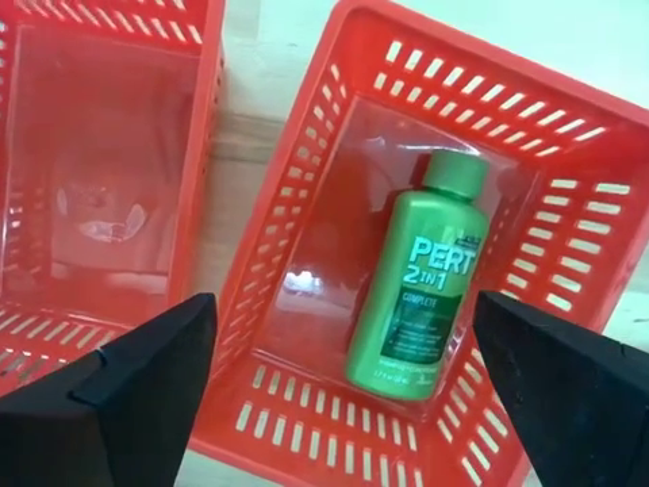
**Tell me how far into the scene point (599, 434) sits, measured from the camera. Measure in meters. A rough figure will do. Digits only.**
0.07

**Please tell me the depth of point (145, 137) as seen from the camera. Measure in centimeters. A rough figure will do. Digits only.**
19

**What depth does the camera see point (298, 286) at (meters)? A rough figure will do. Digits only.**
0.19

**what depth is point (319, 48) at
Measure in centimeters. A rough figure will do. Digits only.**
13

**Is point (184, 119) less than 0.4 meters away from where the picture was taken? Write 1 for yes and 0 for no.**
1

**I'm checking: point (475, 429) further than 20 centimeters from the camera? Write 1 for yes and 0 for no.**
0

